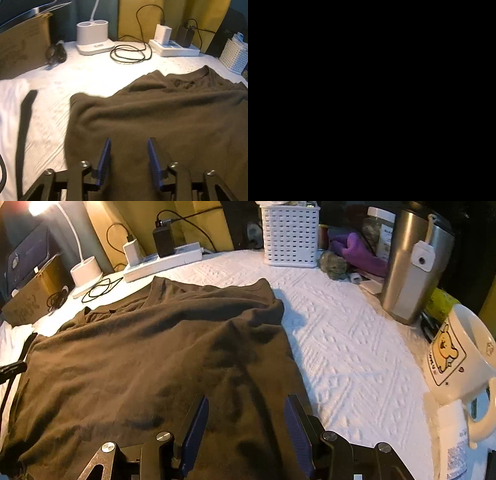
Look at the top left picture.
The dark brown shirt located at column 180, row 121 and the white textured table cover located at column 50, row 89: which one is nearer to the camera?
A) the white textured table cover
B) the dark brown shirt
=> B
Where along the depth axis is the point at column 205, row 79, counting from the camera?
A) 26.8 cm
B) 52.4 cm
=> A
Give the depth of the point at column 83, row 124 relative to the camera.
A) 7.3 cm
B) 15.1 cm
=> B
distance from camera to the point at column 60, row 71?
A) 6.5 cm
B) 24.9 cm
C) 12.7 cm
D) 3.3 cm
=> B
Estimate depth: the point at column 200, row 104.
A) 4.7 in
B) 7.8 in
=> B
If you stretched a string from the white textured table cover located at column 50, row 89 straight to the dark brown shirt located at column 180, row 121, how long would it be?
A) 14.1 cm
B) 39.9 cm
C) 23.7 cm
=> C
